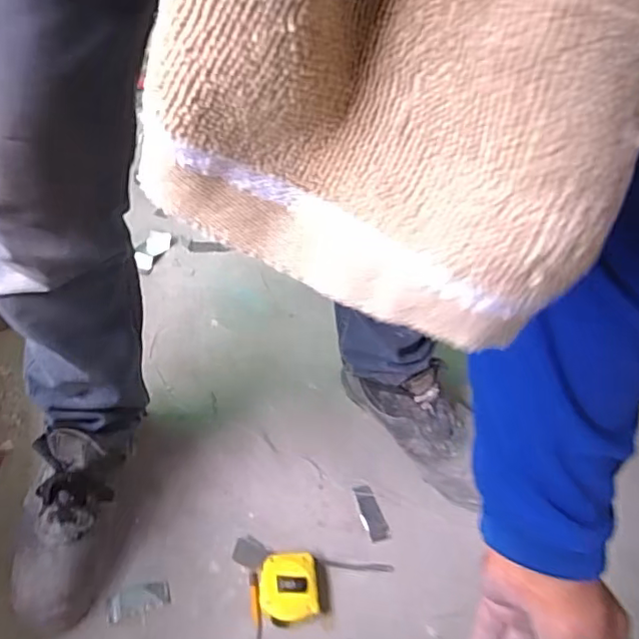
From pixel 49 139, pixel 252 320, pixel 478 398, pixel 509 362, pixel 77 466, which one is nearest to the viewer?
pixel 509 362

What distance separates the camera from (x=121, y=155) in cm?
46.5

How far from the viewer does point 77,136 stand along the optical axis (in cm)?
41.6

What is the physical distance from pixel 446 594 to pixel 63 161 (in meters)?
0.649

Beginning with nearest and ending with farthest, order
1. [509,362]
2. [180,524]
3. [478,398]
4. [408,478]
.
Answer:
[509,362], [478,398], [180,524], [408,478]

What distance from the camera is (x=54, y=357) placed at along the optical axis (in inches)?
22.57

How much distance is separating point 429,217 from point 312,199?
0.026m

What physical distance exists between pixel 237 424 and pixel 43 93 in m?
0.572

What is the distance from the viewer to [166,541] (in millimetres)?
720

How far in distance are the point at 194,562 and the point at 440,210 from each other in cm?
69.4

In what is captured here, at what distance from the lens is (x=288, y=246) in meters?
0.128

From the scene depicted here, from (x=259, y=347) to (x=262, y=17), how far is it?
86.8cm

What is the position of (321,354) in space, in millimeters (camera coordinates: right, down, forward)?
(0, 54, 946)

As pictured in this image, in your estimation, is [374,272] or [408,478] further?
[408,478]

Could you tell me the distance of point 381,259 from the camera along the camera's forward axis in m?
0.122

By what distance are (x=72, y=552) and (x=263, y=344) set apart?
1.391 ft

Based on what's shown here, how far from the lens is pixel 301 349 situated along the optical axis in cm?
95.3

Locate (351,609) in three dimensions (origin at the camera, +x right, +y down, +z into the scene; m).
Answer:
(0.033, 0.331, 0.706)

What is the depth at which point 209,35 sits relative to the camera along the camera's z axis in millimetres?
91

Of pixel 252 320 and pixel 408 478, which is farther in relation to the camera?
pixel 252 320

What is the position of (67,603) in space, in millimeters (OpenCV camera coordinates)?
(-270, 300, 620)

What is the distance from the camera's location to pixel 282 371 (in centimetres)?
92.3

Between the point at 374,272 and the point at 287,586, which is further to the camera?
the point at 287,586
